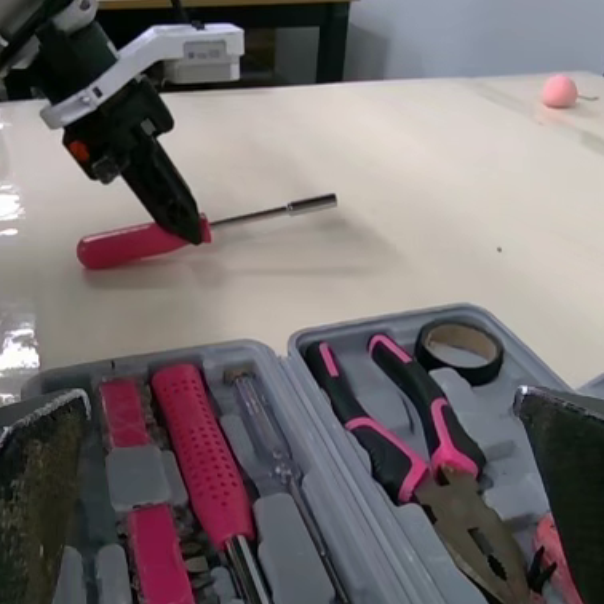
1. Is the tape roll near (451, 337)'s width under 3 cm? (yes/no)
no
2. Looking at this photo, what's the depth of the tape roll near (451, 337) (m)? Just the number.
0.327
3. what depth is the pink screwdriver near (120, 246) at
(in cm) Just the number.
39.8
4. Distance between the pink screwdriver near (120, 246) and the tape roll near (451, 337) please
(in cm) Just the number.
21.0
